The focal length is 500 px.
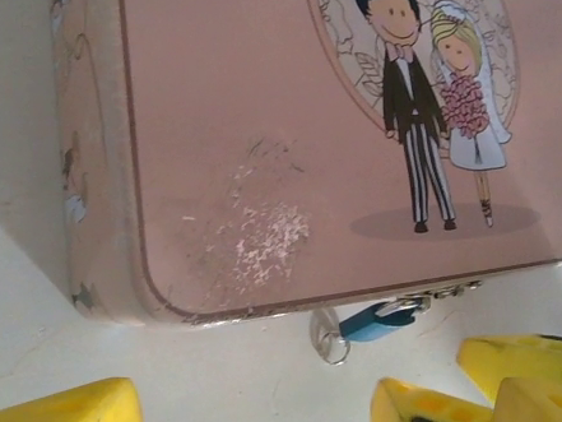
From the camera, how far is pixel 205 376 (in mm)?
206

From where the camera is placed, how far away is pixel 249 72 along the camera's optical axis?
0.141 m

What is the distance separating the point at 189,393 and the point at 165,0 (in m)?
0.145

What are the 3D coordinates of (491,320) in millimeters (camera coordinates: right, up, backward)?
(133, -70, -309)

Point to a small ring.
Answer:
(330, 339)

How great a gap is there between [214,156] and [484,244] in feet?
0.362

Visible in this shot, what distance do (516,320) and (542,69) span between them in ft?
0.563

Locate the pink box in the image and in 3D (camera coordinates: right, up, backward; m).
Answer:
(232, 103), at (-0.013, 0.029, -0.137)

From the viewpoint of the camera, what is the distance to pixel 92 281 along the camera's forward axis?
0.156 m

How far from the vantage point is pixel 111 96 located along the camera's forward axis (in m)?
0.125

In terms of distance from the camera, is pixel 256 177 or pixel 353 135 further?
pixel 353 135

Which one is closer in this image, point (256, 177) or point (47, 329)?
point (256, 177)

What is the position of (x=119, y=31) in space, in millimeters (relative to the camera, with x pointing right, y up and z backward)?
(-40, 44, -126)

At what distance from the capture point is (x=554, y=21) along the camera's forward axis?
244 mm

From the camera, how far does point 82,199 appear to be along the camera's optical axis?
164 mm

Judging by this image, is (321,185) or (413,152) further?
(413,152)

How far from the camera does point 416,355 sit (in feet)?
0.885

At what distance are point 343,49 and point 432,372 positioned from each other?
7.59 inches

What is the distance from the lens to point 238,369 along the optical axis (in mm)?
214
